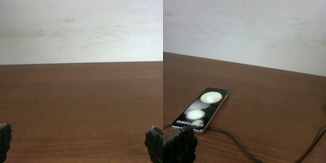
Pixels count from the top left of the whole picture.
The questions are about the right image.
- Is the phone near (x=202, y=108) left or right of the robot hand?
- Left.
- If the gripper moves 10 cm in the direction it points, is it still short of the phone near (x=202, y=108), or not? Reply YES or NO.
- YES
